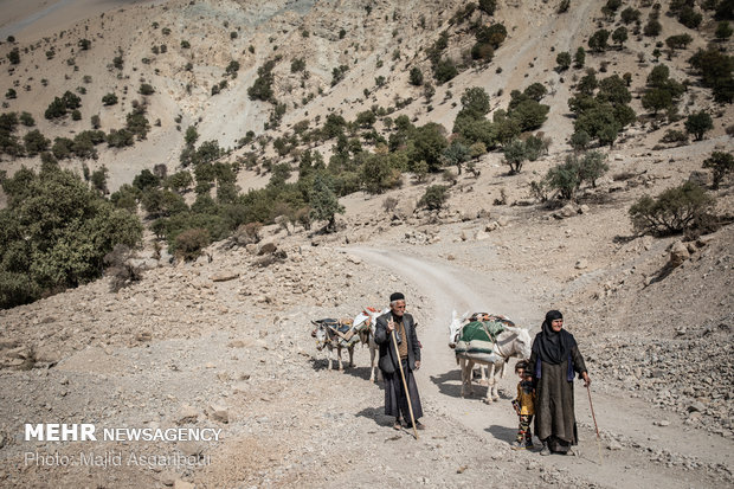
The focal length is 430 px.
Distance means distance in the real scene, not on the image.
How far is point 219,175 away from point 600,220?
64.6 meters

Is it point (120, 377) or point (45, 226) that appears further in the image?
point (45, 226)

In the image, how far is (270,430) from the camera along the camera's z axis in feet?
23.2

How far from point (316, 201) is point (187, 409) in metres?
27.6

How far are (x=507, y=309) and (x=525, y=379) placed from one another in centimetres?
964

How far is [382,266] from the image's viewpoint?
2042 centimetres

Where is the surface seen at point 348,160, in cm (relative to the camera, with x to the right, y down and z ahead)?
(-276, -1264, 6462)

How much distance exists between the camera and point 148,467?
5.80 meters

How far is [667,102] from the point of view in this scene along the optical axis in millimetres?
49625

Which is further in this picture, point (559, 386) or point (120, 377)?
point (120, 377)

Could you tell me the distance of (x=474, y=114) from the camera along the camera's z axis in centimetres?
6247

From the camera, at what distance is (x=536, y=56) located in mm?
75500

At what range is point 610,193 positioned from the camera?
27703 millimetres

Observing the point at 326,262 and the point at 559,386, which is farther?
the point at 326,262

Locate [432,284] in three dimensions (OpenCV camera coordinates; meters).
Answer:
(2.83, 1.73, 18.50)

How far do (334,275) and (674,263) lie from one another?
1200 cm

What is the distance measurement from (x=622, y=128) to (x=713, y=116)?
7916mm

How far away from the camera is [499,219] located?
27281mm

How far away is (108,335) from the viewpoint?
12.8 m

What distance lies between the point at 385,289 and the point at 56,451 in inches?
487

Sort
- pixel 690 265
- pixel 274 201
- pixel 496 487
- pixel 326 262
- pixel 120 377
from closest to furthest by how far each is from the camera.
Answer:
pixel 496 487 < pixel 120 377 < pixel 690 265 < pixel 326 262 < pixel 274 201

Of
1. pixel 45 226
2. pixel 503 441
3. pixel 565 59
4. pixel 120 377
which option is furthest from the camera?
pixel 565 59

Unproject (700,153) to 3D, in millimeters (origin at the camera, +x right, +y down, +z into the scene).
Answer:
(23827, -6518, 30734)
